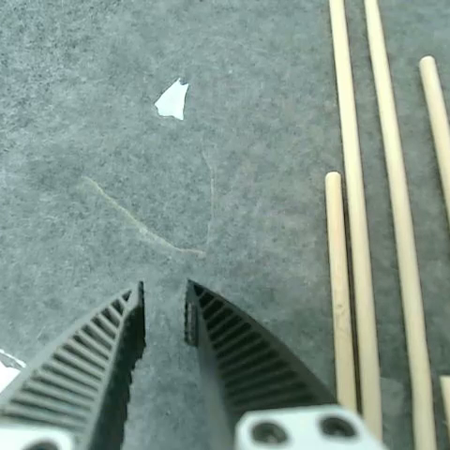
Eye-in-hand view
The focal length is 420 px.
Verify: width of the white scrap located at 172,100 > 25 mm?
nope

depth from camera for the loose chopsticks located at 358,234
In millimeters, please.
Seen from the camera, the loose chopsticks located at 358,234 lies at a depth of 155 mm.

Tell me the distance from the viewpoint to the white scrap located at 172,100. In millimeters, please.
The distance between the lens and the white scrap located at 172,100 is 178 mm.

